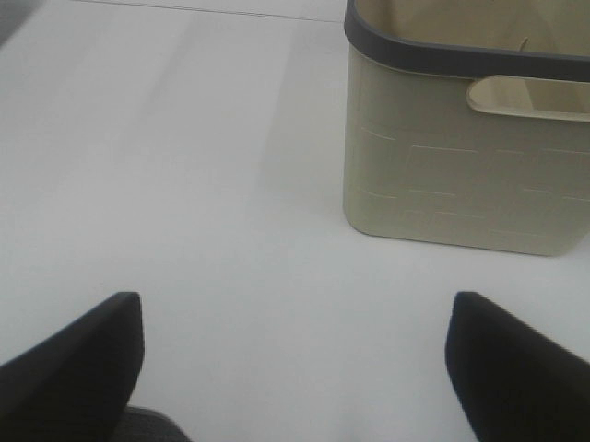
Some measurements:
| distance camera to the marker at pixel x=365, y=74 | no marker in this image |
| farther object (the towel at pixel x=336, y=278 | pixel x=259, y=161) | no towel in this image |
